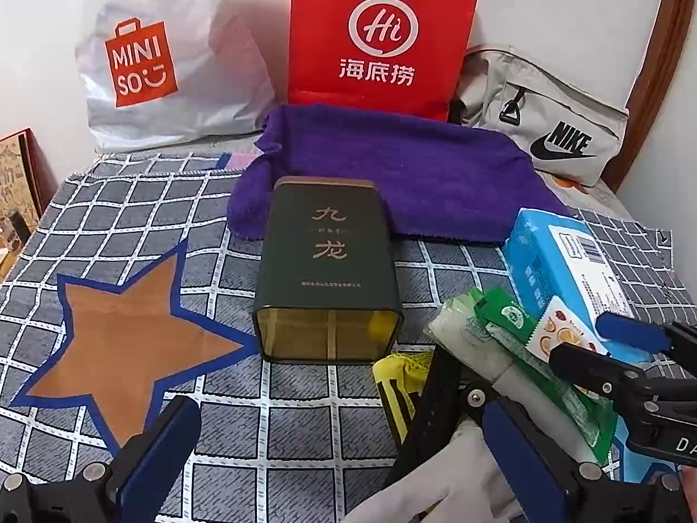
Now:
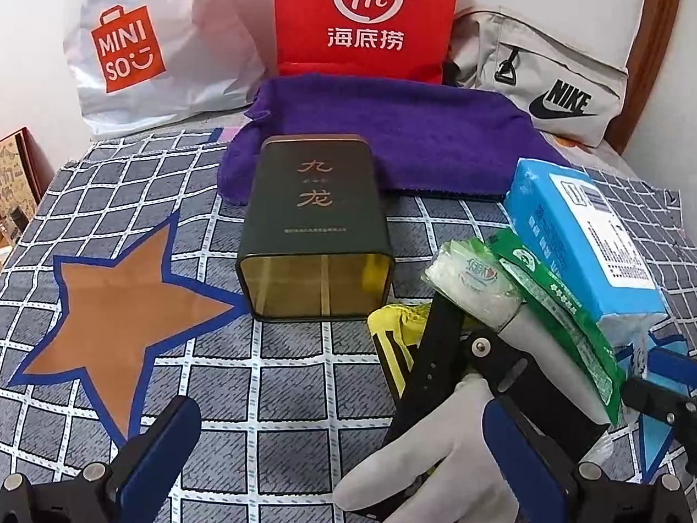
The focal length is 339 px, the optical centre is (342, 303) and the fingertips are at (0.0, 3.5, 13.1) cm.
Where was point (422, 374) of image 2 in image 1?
[422, 421]
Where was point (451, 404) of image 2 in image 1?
[449, 452]
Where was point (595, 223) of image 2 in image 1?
[589, 276]
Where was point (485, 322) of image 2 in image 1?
[481, 374]
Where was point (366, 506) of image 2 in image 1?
out of view
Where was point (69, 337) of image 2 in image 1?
[74, 362]
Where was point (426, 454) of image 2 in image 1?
[424, 496]
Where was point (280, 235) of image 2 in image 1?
[296, 287]
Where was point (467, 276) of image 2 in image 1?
[466, 332]
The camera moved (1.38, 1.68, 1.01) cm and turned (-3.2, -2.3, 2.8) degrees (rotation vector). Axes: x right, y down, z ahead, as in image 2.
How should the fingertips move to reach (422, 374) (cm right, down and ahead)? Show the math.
Match in image 1: (422, 421)
Lens distortion: too large to triangulate
Estimated depth ≈ 16.3 cm
Right of the camera ≈ 4.0 cm
Down from the camera ≈ 3.5 cm
Offset = (right, down, depth) − fingertips = (4.0, 3.5, 16.3) − (0.0, 3.5, 13.1) = (4.0, 0.0, 3.2) cm
Between the fingers? no
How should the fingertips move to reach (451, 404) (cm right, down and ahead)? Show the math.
Match in image 1: (449, 452)
Lens distortion: too large to triangulate
Estimated depth ≈ 13.8 cm
Right of the camera ≈ 4.8 cm
Down from the camera ≈ 4.4 cm
Offset = (right, down, depth) − fingertips = (4.8, 4.4, 13.8) − (0.0, 3.5, 13.1) = (4.8, 0.9, 0.7) cm
Between the fingers? maybe
